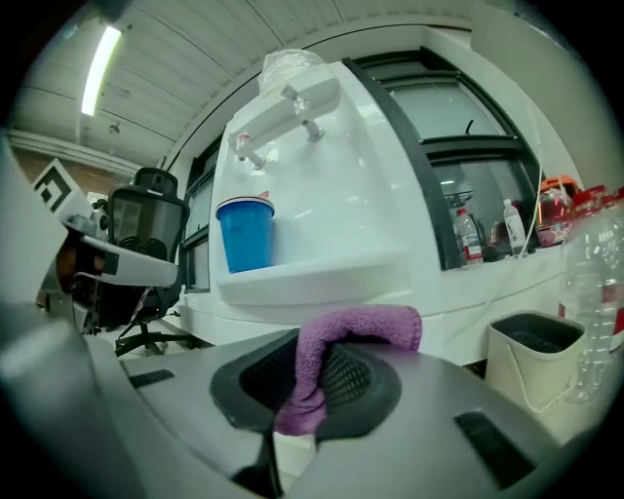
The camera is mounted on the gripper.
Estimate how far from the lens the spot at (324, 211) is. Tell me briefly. Around 16.7 centimeters.
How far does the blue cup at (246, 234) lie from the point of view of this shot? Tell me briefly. 14.6 centimeters.
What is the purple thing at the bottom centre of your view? A purple cloth or towel.
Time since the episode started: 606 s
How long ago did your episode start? The episode started 606 seconds ago.
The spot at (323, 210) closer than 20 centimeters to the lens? Yes.
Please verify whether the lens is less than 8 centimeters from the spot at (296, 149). No.
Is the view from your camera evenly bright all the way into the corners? No, the corners are black.
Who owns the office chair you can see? I can't tell who owns the chair from a photo.
